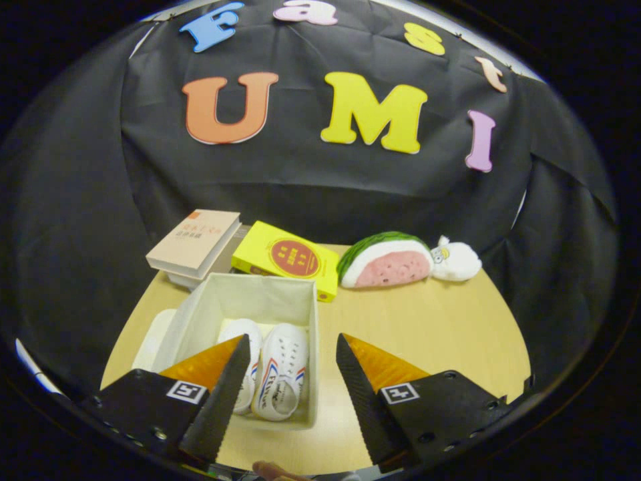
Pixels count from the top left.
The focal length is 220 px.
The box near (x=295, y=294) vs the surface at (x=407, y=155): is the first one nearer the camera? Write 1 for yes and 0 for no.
1
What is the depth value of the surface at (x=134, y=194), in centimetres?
56.0 centimetres
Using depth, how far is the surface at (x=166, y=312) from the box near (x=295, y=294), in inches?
12.7 inches
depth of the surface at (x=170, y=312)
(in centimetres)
38.0 centimetres
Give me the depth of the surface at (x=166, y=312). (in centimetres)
37.6 centimetres
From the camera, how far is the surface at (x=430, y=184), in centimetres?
67.4 centimetres
